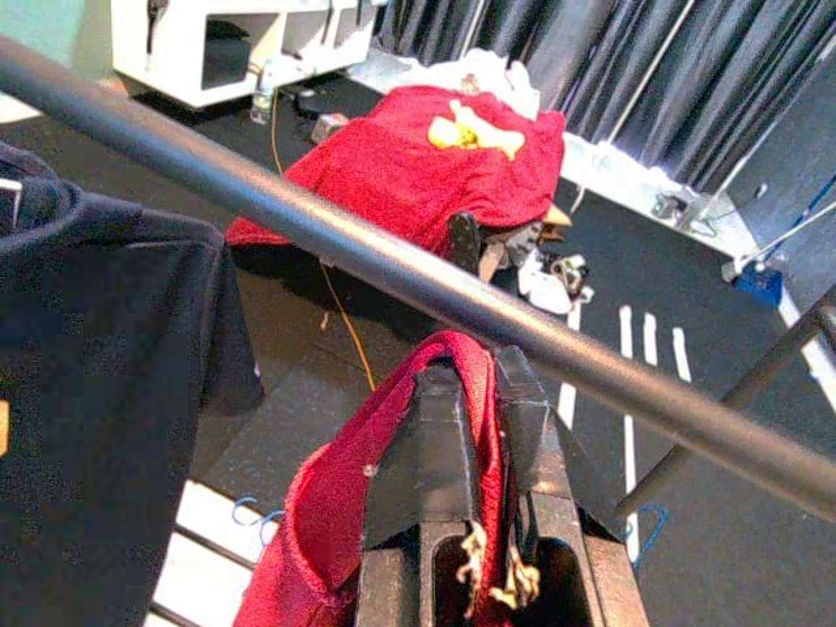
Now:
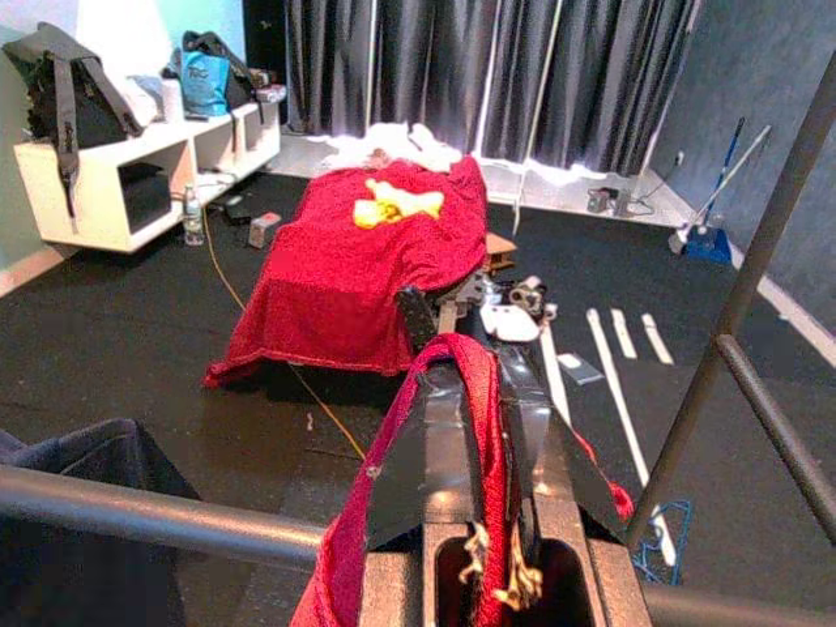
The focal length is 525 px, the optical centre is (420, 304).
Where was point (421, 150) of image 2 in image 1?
[513, 90]
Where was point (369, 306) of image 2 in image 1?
[419, 220]
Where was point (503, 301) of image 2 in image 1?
[543, 269]
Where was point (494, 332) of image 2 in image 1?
[527, 294]
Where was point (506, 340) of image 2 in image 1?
[536, 305]
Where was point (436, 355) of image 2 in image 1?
on the gripper
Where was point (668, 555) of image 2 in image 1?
[631, 551]
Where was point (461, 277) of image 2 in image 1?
[518, 224]
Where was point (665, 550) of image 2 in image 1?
[630, 545]
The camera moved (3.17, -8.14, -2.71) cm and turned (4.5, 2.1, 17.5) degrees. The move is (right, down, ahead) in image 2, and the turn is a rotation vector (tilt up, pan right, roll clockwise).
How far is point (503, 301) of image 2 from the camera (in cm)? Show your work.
In image 1: (543, 269)
Lens distortion: small
Corrected for the turn = (543, 269) rotated by (-4.5, -2.1, -17.5) degrees = (513, 278)
Parallax in y = 278 − 301 = -23 px
Pixels from centre = 278 − 304 = -26 px
Depth = (focal length × move down − pixels from centre × move ahead) ÷ parallax = (525 × (-8.14) − (-26) × (-2.71)) ÷ (-23) = (-4273.5 − 70.46) ÷ (-23) = -4343.96 ÷ (-23) = 188.9 cm
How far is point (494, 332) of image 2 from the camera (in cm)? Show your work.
In image 1: (527, 294)
Lens distortion: small
Corrected for the turn = (527, 294) rotated by (-4.5, -2.1, -17.5) degrees = (506, 306)
Parallax in y = 306 − 332 = -26 px
Pixels from centre = 306 − 304 = 2 px
Depth = (focal length × move down − pixels from centre × move ahead) ÷ parallax = (525 × (-8.14) − 2 × (-2.71)) ÷ (-26) = (-4273.5 − (-5.42)) ÷ (-26) = -4268.08 ÷ (-26) = 164.2 cm
